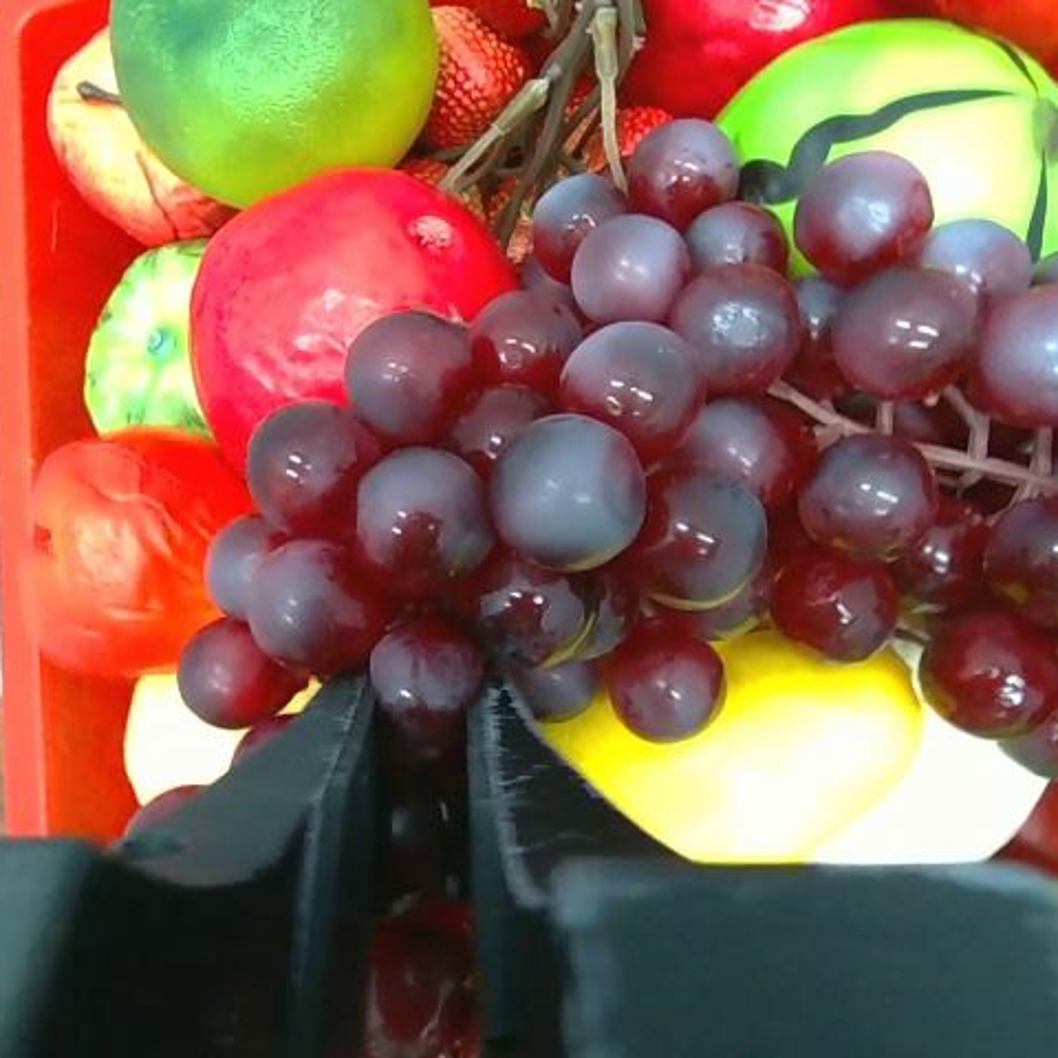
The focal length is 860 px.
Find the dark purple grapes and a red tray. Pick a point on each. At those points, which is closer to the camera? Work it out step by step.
Dark purple grapes: at (640, 441), depth ≈ 12.1 cm
Red tray: at (12, 441), depth ≈ 23.0 cm
Compare the depths: 12.1 < 23.0
Closer to the camera: dark purple grapes
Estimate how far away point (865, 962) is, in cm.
3.1
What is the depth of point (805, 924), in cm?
3.1
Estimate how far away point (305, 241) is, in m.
0.167
